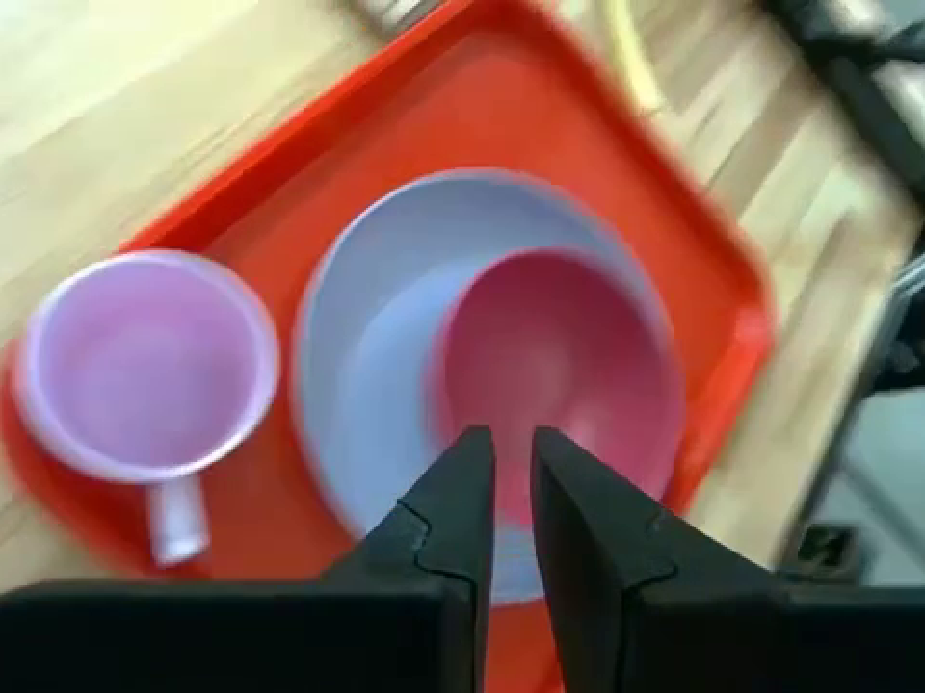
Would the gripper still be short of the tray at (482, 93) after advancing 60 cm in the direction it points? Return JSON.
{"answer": false}
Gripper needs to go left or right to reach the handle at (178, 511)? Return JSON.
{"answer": "left"}
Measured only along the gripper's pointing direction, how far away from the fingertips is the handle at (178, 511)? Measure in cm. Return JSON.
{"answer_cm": 12.2}
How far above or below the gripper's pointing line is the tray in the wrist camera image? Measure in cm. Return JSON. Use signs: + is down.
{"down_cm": -7.7}
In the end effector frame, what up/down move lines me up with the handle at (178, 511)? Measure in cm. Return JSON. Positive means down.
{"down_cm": 9.5}
